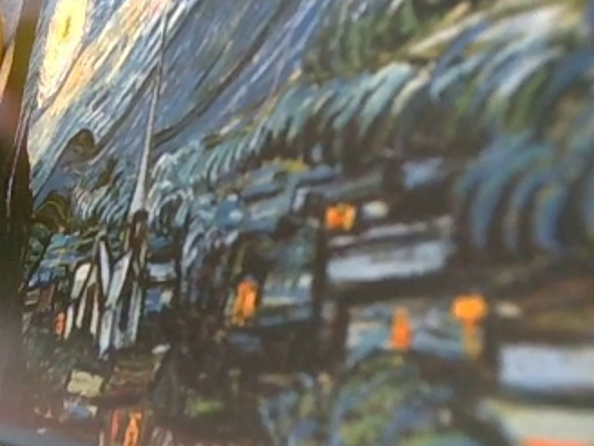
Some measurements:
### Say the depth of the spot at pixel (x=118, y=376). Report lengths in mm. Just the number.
65

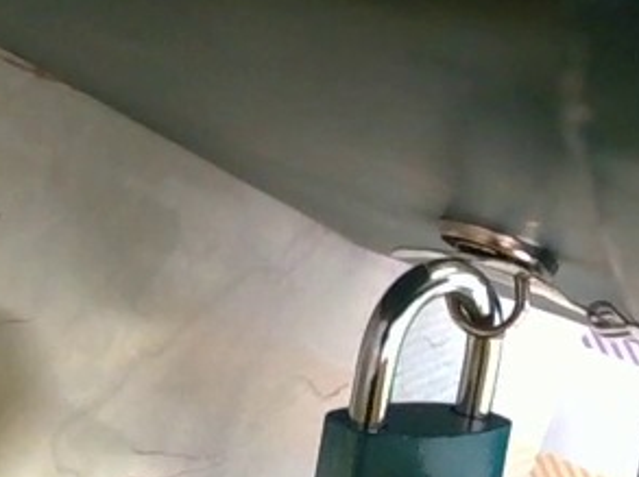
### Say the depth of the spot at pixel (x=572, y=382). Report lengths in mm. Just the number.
674

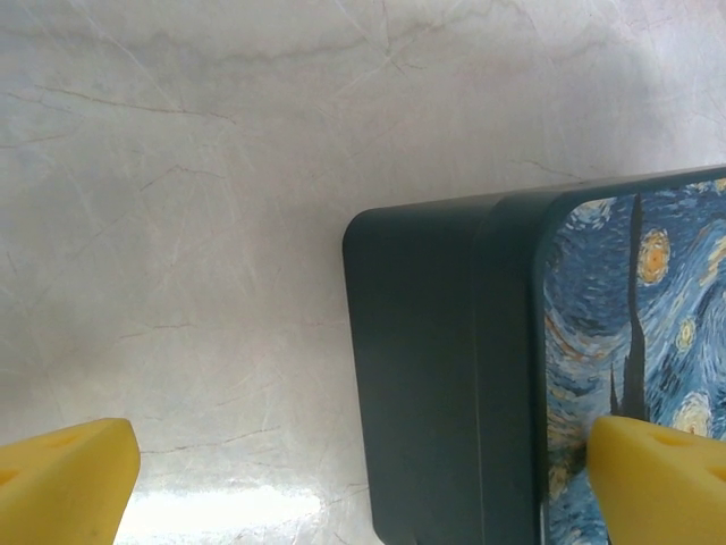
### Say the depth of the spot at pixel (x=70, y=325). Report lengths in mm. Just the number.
107

